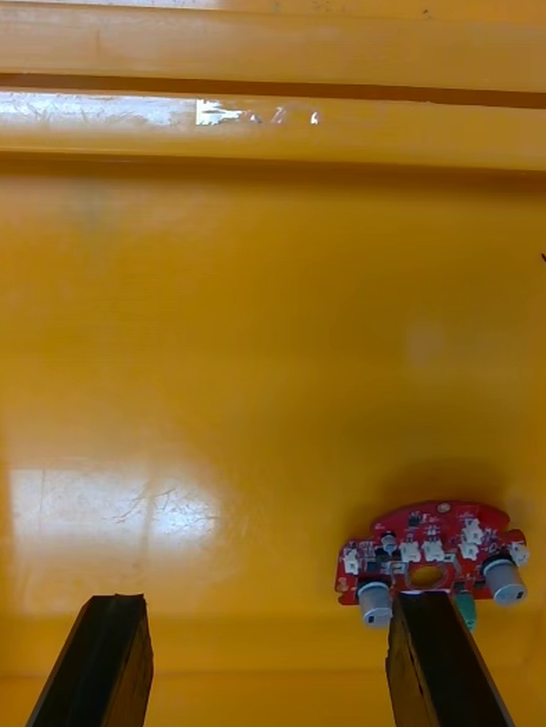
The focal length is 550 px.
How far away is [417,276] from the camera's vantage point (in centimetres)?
22.0

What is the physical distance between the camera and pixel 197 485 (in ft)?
0.833

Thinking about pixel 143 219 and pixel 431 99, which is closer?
pixel 431 99

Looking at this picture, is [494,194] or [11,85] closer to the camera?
[11,85]

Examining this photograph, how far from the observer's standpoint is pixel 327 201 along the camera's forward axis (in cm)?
20.7

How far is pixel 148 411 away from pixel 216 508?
0.059 meters

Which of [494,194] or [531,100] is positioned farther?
[494,194]

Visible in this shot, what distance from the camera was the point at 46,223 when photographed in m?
0.206

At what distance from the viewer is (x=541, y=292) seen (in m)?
0.225

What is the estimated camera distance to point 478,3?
0.185 m

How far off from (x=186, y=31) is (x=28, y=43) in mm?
38

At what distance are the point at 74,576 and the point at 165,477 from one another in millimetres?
77

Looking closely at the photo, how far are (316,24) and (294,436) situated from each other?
6.45 inches

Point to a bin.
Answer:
(287, 272)

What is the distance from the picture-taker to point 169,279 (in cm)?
21.6

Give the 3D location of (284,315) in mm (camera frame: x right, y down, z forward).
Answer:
(5, -20, 224)

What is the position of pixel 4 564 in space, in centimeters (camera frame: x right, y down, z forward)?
(-13.2, 9.9, 26.8)

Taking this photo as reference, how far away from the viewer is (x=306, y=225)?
0.210 metres
